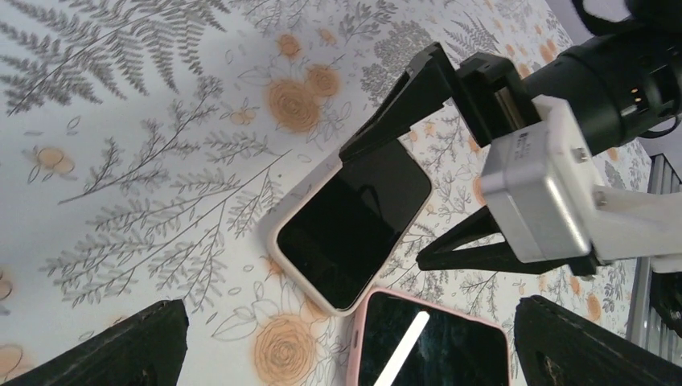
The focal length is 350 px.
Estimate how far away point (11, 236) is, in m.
0.160
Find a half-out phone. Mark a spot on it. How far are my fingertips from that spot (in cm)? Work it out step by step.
Where the fingertips would meet: pixel (349, 318), depth ≈ 9.5 cm
Half-out phone: pixel (332, 241), depth ≈ 23.7 cm
Forward = object depth − fingertip depth = 23.7 − 9.5 = 14.2 cm
Right of the fingertips ≈ -0.9 cm
Down from the fingertips ≈ -0.1 cm
Distance = √(forward² + right² + down²) = √(14.2² + (-0.9)² + (-0.1)²) = 14.2 cm
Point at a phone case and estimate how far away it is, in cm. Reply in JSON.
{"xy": [361, 314], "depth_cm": 23.2}
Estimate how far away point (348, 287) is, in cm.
23.2
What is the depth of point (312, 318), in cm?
22.4
